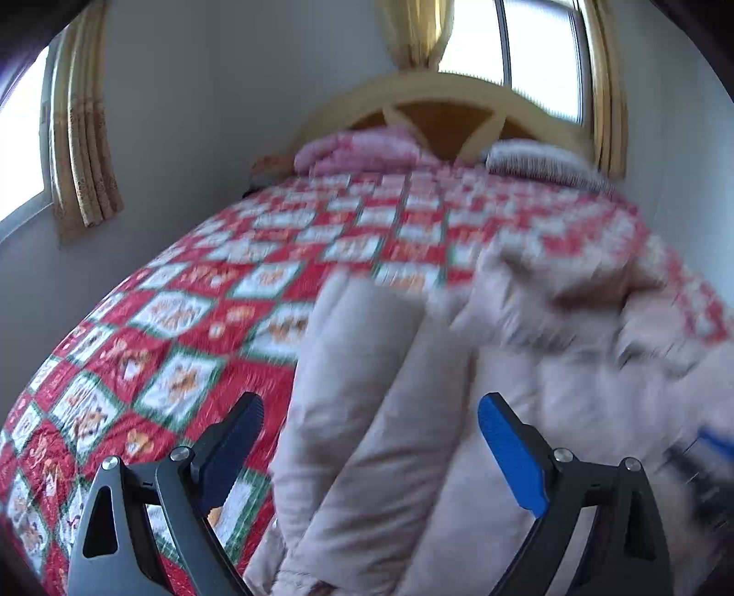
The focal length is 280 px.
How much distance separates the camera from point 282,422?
18.9 cm

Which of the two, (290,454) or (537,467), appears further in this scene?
(290,454)

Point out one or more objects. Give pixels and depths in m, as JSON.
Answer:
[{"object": "bed", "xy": [161, 321], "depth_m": 0.300}]

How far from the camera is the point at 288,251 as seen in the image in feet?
1.429

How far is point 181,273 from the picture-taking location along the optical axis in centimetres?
40.7

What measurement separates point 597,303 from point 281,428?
0.329 m

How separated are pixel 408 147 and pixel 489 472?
3.788 ft

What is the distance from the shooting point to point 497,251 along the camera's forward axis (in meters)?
0.229

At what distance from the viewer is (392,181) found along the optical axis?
2.719 feet

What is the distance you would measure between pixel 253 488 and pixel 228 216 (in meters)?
0.745

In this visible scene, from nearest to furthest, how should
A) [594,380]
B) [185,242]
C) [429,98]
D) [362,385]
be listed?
[362,385] → [594,380] → [185,242] → [429,98]

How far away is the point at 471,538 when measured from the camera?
0.284ft

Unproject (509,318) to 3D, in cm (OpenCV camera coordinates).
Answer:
(10.1, 0.2, 18.6)

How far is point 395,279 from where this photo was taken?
0.330 meters

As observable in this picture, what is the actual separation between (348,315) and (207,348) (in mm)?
177

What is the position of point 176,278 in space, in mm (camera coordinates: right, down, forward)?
(-324, -63, 393)

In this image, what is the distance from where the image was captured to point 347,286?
0.194 metres
